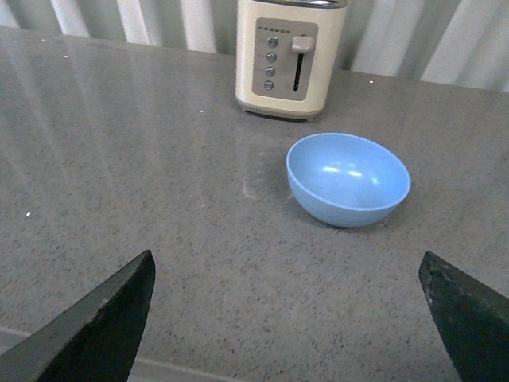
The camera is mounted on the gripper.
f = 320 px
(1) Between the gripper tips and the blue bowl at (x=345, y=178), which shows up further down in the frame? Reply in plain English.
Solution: In the frame, the gripper tips appear further down.
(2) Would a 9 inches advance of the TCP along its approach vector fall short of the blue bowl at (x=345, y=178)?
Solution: yes
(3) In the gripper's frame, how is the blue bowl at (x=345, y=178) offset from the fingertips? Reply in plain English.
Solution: In the gripper's frame, the offset from the fingertips to the blue bowl at (x=345, y=178) is 4.2 inches right, 4.5 inches down and 11.1 inches forward.
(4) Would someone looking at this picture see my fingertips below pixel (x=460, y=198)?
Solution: Yes.
